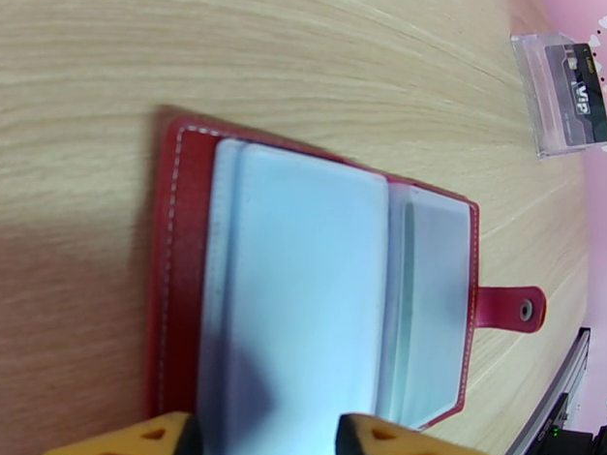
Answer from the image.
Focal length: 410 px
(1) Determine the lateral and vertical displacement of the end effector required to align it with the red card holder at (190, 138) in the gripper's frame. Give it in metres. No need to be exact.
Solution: 0.02 m left; 0.06 m up
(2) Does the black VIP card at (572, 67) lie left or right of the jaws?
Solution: right
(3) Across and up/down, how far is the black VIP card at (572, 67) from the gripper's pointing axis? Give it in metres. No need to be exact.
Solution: 0.27 m right; 0.10 m up
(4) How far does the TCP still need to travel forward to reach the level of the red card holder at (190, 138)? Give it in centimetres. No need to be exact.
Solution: 4 cm
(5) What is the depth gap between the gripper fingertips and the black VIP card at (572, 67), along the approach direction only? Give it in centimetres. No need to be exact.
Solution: 22 cm
